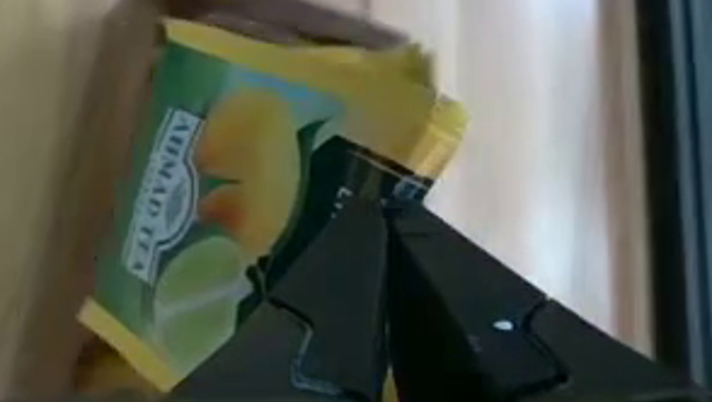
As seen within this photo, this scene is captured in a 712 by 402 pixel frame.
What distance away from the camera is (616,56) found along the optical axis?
344 mm

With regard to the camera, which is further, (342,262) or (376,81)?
(376,81)

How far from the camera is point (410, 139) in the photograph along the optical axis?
115 mm

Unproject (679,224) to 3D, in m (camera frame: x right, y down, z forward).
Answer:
(0.133, 0.009, 0.336)

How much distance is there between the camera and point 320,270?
84mm

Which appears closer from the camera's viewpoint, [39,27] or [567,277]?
[39,27]

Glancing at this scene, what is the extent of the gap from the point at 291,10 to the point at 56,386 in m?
0.126

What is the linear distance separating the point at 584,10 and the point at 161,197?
0.803ft

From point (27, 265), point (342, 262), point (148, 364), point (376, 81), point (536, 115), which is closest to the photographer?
point (342, 262)

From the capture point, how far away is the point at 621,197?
0.339m

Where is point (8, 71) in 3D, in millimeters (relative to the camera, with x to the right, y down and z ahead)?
(-102, -38, 226)

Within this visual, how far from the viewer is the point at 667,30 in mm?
341

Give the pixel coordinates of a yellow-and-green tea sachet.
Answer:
(211,214)

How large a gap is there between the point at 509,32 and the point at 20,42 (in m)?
0.186

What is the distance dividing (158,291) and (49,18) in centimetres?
12.7

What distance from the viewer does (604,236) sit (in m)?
0.333

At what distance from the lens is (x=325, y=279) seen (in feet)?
0.269

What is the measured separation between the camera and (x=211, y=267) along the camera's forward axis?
0.136m
